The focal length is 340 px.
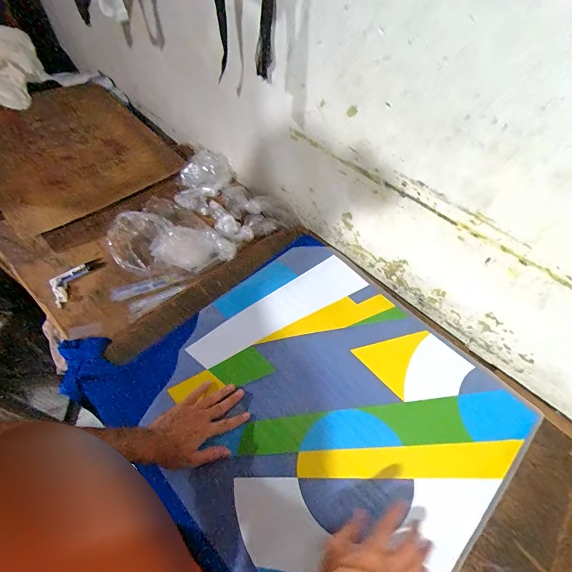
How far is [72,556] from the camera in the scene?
0.42 metres

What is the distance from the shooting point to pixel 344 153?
2.331 feet

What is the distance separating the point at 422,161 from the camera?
0.59 metres

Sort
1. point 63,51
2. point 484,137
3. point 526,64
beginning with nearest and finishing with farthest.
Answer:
point 526,64 → point 484,137 → point 63,51

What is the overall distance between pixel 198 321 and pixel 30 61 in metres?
1.15

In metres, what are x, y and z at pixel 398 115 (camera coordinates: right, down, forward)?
(0.191, -0.290, 0.577)

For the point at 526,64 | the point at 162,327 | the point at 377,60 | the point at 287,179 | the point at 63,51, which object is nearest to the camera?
the point at 526,64

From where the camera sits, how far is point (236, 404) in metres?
0.62

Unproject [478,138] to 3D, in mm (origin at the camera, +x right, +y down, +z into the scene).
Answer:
(287, -219, 505)

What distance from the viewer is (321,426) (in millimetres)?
601

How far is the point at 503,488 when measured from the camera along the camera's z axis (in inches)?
22.56

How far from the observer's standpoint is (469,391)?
66.8 centimetres

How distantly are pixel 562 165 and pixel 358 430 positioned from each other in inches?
19.95

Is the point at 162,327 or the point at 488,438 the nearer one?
the point at 488,438

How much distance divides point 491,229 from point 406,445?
0.40 meters

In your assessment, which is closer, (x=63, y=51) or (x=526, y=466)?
(x=526, y=466)

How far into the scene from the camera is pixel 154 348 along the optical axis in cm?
68.7

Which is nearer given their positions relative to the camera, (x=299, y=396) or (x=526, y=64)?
(x=526, y=64)

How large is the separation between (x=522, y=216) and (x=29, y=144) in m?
1.21

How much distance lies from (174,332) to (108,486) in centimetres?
29.8

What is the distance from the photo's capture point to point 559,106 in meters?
0.42

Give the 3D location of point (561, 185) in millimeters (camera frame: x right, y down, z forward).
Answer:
(380, -139, 469)

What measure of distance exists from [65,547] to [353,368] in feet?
1.68
